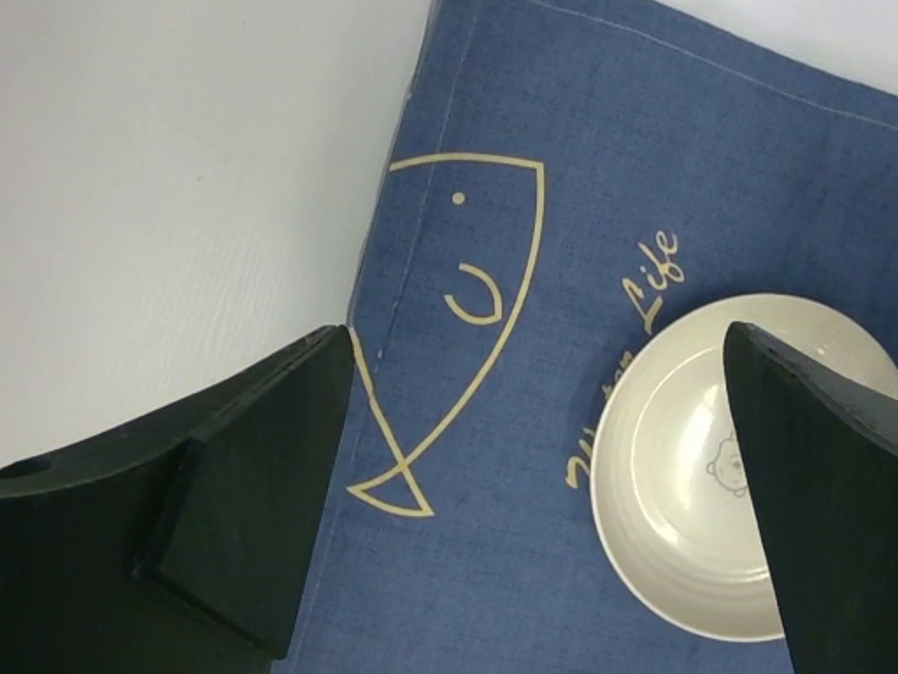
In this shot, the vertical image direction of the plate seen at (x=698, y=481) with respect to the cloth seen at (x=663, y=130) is down.
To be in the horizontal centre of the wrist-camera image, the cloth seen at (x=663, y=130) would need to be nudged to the left.
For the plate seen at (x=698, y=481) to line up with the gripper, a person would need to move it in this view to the left.
